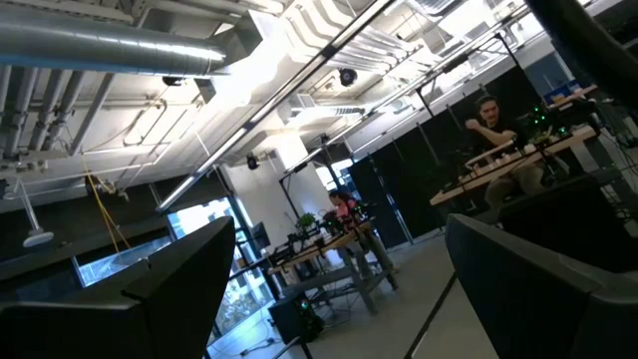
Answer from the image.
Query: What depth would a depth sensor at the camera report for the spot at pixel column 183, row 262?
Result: 7 cm
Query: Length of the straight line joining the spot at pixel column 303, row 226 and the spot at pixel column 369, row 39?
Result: 223 cm
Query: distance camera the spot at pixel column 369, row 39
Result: 365 cm
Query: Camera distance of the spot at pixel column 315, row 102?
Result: 469 cm
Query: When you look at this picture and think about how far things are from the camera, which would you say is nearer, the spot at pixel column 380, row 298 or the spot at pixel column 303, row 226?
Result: the spot at pixel column 380, row 298
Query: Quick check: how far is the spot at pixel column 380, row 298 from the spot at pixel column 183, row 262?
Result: 325 cm
